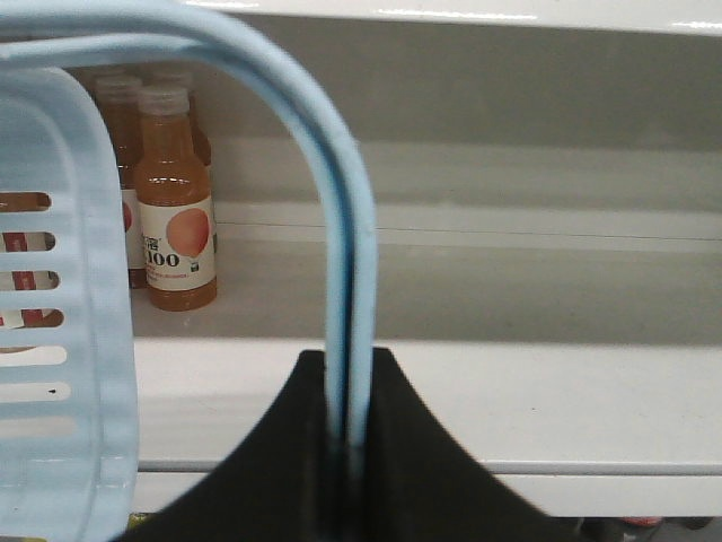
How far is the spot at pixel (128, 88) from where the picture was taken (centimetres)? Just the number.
46.6

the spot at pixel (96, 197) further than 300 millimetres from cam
no

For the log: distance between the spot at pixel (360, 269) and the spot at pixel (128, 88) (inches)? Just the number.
17.0

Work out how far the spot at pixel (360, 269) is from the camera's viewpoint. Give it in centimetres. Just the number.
10.0

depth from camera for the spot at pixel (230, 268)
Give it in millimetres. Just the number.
577

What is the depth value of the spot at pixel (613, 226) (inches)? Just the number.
26.5

